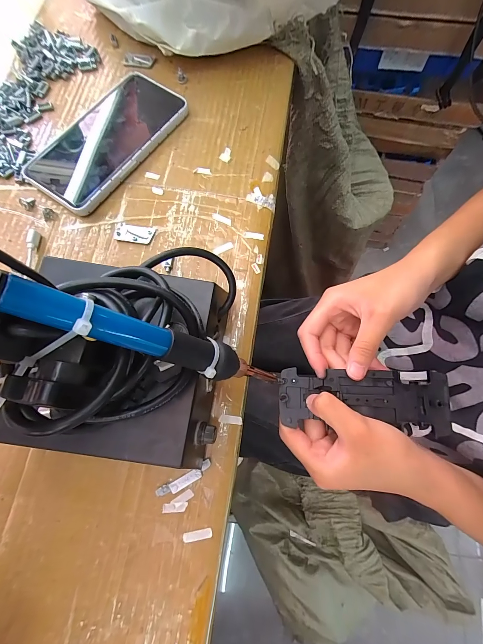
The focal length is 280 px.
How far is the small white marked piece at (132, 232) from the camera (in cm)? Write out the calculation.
Edge pixels: (114, 230), (153, 237)
Actual size across the line of sight ≈ 3.7 cm
Size in pixels = √((153 - 114)² + (237 - 230)²) = 40 px
Distance = focal length · actual size / size in pixels = 280 · 3.7 / 40 = 25.9 cm
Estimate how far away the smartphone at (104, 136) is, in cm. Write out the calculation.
Edge pixels: (50, 198), (163, 85)
Actual size across the line of sight ≈ 16.0 cm
Size in pixels = √((163 - 50)² + (198 - 85)²) = 160 px
Distance = focal length · actual size / size in pixels = 280 · 16.0 / 160 = 28.0 cm
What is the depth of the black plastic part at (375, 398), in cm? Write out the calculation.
Edge pixels: (278, 399), (450, 403)
Actual size across the line of sight ≈ 13.6 cm
Size in pixels = √((450 - 278)² + (403 - 399)²) = 172 px
Distance = focal length · actual size / size in pixels = 280 · 13.6 / 172 = 22.1 cm
